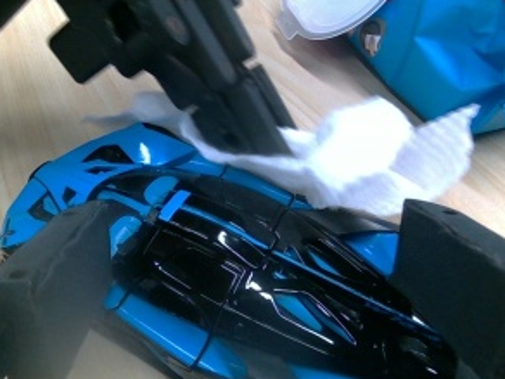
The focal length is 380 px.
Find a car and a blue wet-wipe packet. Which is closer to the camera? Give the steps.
Car: at (255, 300), depth ≈ 8.3 cm
Blue wet-wipe packet: at (486, 49), depth ≈ 15.3 cm
Compare the depths: 8.3 < 15.3
Answer: car
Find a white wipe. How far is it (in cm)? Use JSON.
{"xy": [370, 161], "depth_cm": 11.9}
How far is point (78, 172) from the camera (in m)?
0.117
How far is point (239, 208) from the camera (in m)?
0.107
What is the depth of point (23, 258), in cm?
6.5
